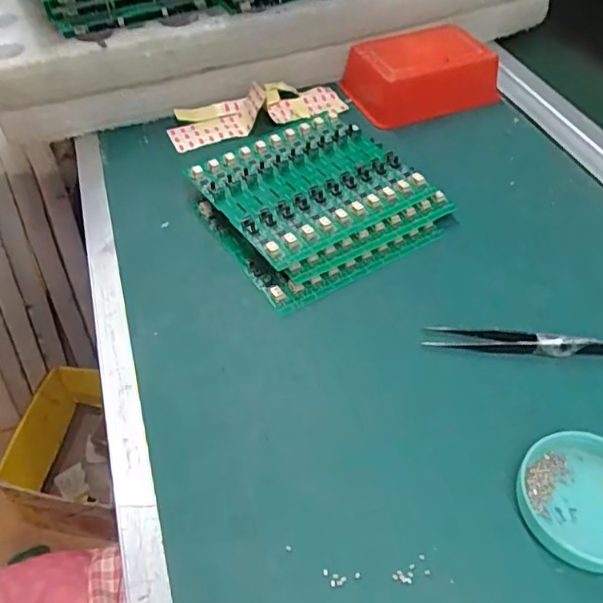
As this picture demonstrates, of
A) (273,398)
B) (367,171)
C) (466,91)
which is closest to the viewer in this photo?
(273,398)

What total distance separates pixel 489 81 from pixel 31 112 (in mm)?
406

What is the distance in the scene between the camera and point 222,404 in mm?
329

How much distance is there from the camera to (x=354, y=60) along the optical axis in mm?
550

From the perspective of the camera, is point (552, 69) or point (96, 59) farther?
point (552, 69)

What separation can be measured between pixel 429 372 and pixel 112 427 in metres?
0.184

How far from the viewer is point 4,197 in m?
0.859

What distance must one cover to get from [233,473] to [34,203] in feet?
2.355

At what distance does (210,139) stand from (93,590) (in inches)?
14.57

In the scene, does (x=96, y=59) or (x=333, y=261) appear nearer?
(x=333, y=261)

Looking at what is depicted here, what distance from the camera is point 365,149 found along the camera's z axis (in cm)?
46.1

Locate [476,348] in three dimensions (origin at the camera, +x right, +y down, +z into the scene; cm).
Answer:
(10.5, 2.8, 35.1)

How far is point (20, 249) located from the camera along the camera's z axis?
3.007 feet

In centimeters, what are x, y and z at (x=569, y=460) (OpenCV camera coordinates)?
(13.9, 8.2, 30.3)

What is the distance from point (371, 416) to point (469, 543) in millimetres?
79

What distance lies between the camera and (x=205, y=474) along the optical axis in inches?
11.76

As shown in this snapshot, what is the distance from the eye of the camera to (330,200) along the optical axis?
0.414 meters

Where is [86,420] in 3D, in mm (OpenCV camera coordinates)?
(-443, 245, 1199)

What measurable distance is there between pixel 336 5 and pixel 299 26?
2.09 inches

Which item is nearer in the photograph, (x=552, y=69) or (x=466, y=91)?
(x=466, y=91)

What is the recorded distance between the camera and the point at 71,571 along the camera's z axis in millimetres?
446

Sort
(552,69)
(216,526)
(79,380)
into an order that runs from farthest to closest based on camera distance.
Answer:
(79,380) → (552,69) → (216,526)

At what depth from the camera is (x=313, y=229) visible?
1.286 ft
